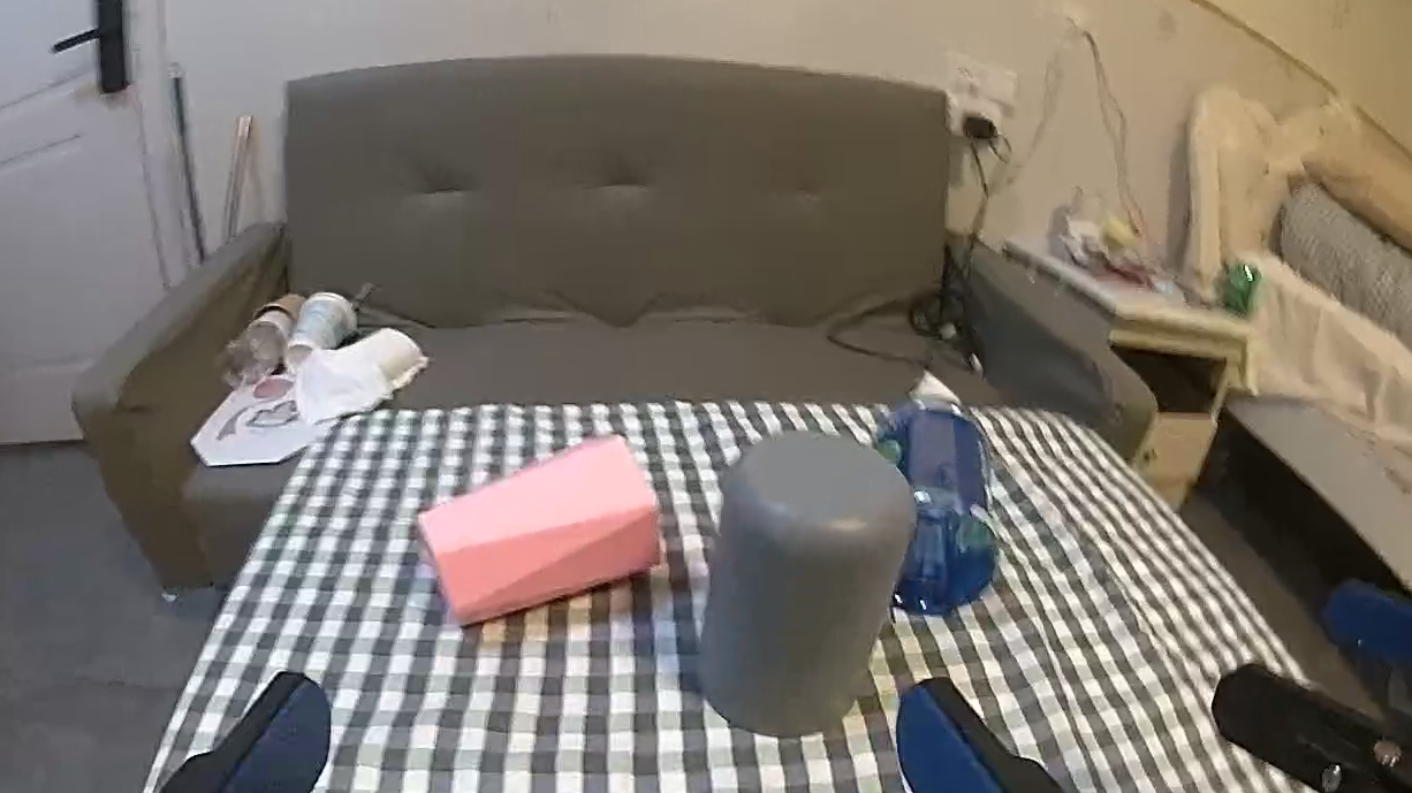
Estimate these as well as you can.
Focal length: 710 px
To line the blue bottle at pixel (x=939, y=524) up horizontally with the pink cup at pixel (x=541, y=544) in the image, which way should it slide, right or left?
left
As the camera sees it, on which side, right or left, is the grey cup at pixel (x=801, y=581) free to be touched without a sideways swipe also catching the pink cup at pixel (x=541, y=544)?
right
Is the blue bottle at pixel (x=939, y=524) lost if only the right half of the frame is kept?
no
